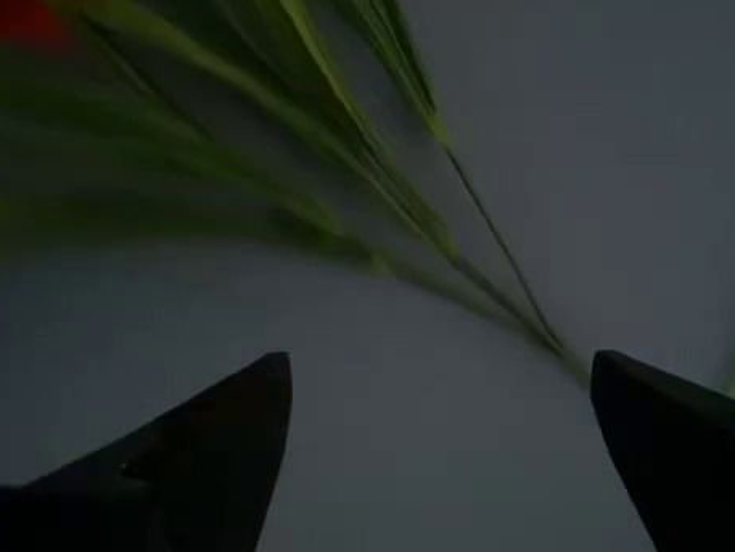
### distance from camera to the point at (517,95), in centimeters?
about 19.8 cm

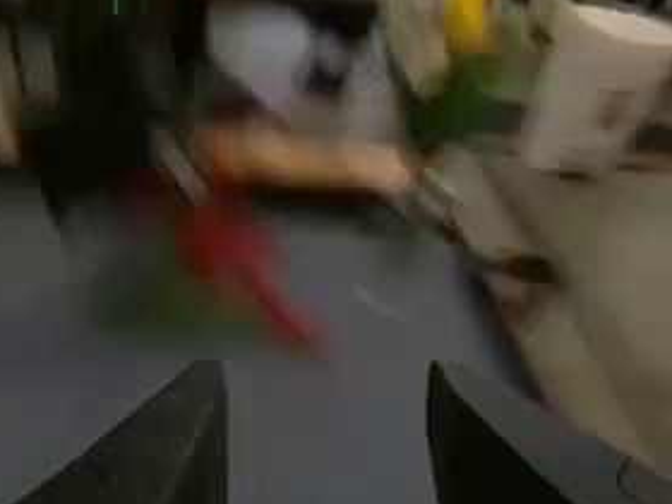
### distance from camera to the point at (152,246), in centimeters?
about 73.1 cm

